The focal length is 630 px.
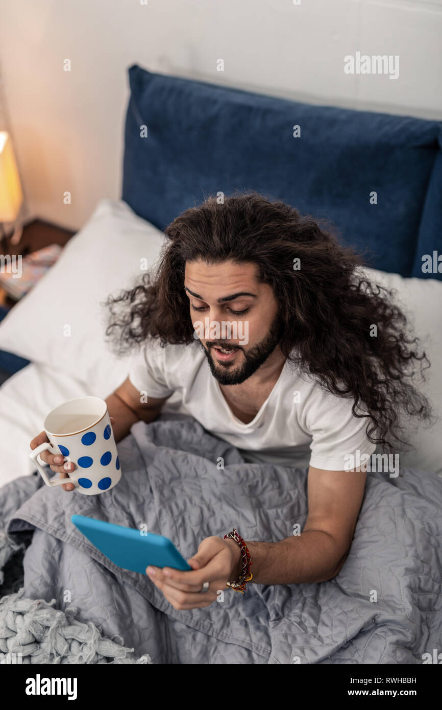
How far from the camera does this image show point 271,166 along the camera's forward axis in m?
1.52

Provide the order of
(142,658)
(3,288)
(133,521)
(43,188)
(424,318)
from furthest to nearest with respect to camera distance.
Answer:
(43,188), (3,288), (424,318), (133,521), (142,658)

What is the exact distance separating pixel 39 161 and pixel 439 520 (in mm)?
1978

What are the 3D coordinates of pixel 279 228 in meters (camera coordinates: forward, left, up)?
(1.06, -0.10, 0.21)

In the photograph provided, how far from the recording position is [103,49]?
196 centimetres

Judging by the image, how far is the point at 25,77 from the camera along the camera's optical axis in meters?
2.23

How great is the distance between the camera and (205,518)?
3.61ft

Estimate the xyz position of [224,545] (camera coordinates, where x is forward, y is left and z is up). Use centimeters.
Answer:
(86, -1, -26)

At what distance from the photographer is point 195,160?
1.64 m

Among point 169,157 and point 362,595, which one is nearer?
point 362,595

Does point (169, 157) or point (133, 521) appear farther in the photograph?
point (169, 157)

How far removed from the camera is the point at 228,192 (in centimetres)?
158

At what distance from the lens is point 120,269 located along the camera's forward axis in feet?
5.33

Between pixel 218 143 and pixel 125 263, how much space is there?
385 mm

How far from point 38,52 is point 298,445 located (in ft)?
5.51

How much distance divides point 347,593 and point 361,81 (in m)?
1.16

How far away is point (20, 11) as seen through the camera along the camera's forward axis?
210 centimetres

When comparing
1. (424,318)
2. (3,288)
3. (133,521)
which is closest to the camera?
(133,521)

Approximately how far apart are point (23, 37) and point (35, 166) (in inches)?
17.8

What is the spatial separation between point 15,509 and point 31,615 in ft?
0.86

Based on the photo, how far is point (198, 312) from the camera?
1086 millimetres

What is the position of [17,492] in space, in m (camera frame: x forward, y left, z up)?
(1.20, 0.39, -0.26)

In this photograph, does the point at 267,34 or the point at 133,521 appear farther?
the point at 267,34
